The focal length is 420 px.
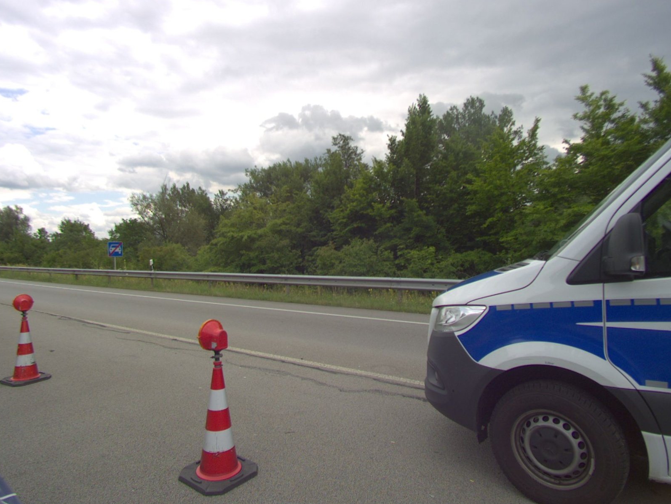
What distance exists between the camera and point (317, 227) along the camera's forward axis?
22.2 m

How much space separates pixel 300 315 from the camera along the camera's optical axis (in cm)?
1029

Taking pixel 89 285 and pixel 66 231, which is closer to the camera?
pixel 89 285

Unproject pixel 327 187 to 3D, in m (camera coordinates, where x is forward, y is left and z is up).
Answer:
(21.13, 0.43, 3.17)

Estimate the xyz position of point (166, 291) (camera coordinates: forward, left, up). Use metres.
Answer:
(16.38, 6.77, -1.54)

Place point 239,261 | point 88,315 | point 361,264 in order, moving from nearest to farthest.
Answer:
point 88,315 → point 361,264 → point 239,261

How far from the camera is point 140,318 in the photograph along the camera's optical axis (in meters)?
9.90

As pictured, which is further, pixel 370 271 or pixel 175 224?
pixel 175 224

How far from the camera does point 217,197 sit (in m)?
77.6

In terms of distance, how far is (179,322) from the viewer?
9.25 meters

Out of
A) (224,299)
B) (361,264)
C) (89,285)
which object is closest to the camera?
(224,299)

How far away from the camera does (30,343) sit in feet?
23.2

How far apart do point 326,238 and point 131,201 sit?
37927 millimetres

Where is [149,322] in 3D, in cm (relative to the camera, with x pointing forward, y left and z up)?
(915, 416, -154)

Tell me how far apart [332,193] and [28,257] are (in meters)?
59.0

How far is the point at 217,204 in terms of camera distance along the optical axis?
7786cm

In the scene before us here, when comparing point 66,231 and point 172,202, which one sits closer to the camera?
point 172,202

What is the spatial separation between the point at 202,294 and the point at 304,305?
5.10 metres

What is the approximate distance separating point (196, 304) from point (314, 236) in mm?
9490

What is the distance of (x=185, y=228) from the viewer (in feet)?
161

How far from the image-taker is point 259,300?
13.4 metres

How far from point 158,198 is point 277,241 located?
35.4 meters

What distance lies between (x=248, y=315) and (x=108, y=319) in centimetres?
328
